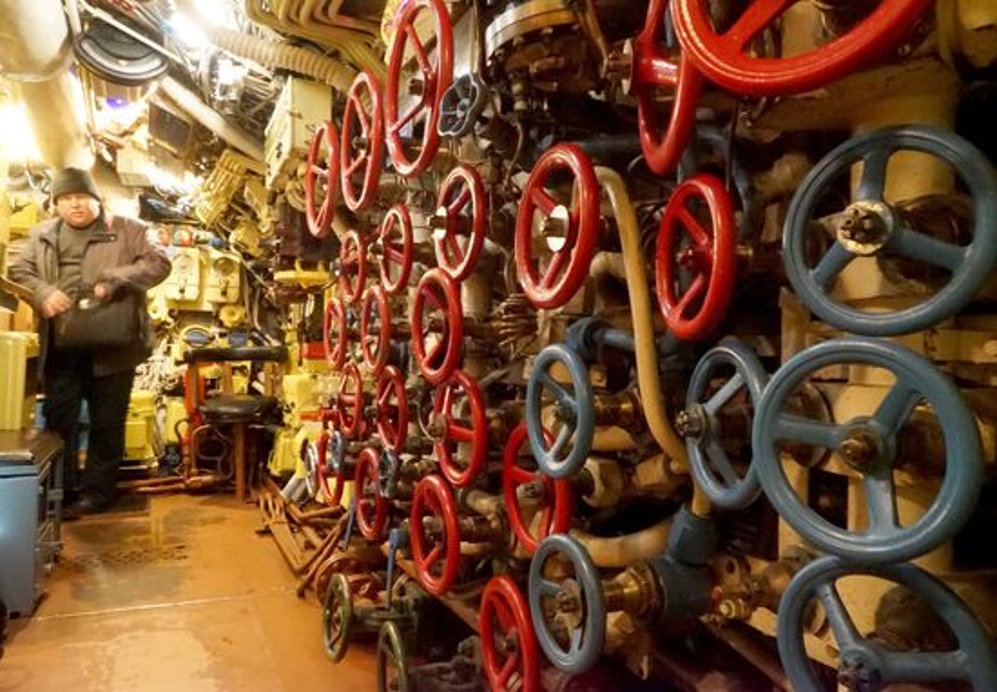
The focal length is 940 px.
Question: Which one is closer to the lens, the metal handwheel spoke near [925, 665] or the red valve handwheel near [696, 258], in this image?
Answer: The metal handwheel spoke.

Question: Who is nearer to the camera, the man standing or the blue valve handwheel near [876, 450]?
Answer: The blue valve handwheel.

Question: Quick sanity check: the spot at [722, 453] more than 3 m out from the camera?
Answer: No.

